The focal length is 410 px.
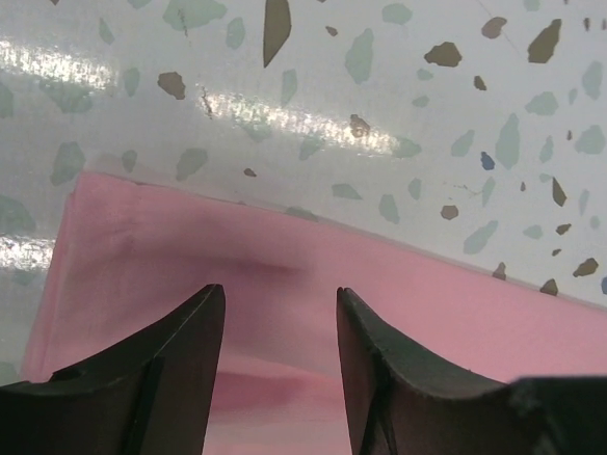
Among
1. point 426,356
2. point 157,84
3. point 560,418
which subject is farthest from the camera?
point 157,84

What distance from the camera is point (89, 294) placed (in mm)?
157

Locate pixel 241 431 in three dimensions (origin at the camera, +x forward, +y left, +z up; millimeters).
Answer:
(192, 29, -97)

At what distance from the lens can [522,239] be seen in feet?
0.724

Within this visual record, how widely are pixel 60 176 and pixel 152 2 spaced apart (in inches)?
2.77

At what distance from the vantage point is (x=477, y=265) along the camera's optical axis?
0.215 meters

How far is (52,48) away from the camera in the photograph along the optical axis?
0.447 ft

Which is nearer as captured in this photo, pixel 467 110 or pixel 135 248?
pixel 135 248

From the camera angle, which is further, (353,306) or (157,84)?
(157,84)

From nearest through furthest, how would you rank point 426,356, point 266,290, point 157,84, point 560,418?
point 560,418, point 426,356, point 157,84, point 266,290

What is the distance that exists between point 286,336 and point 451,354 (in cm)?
9.7

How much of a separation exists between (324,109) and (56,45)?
0.100m

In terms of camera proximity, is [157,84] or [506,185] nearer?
[157,84]

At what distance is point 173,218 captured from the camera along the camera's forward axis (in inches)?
6.29

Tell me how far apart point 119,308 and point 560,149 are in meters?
0.231

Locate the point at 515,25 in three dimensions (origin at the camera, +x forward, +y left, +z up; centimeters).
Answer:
(18.9, -10.0, 9.5)

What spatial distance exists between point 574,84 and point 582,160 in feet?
0.137

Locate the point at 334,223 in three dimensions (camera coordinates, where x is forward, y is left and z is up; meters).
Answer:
(0.183, -0.014, 0.002)

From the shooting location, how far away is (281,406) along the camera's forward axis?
0.638 feet

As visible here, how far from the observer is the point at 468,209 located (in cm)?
20.5

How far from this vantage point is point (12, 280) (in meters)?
0.148

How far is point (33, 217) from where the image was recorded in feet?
0.478

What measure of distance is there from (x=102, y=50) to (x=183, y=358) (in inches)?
4.43
